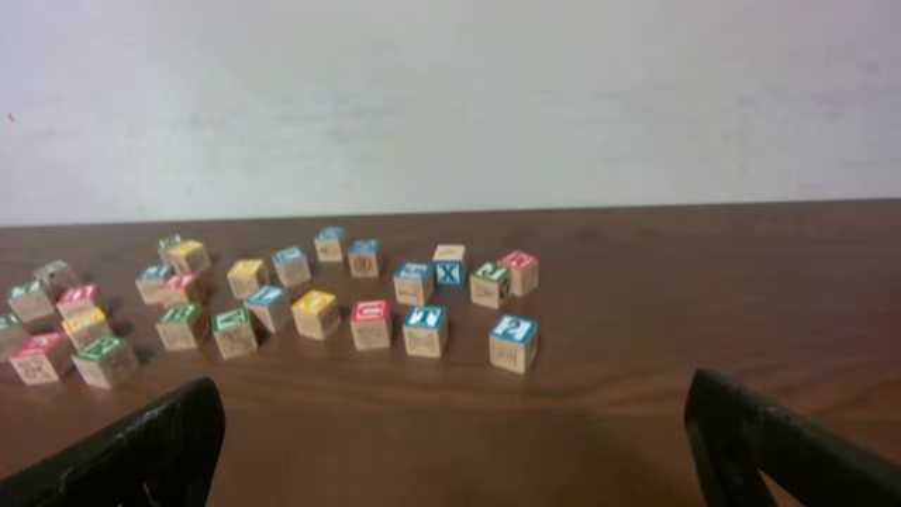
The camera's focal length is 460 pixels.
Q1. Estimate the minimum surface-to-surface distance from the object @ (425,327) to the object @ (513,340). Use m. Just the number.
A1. 0.04

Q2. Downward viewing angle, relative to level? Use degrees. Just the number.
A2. 29

